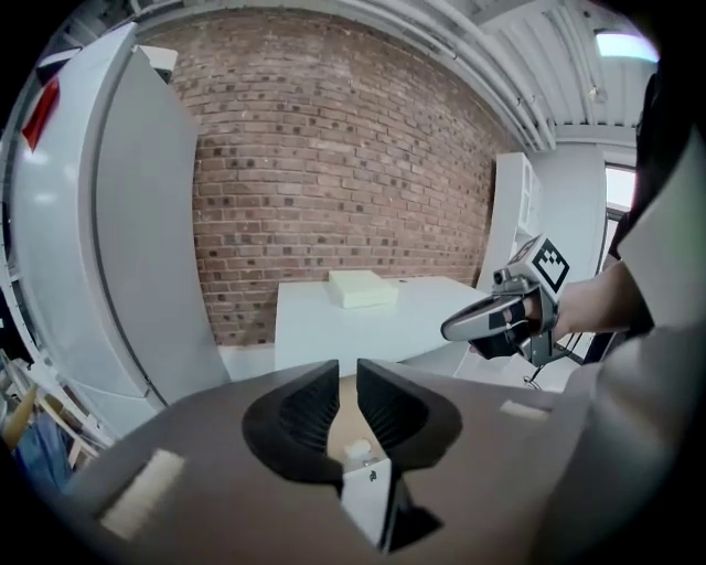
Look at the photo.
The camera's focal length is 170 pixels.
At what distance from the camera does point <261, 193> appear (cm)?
About 66.8 cm.
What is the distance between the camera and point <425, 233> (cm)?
About 108.3 cm.
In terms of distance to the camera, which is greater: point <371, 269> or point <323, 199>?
Point <371, 269>.
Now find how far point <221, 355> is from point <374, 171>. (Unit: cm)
About 141.2 cm.
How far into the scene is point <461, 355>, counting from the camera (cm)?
About 81.0 cm.
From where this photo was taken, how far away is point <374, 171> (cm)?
About 81.6 cm.
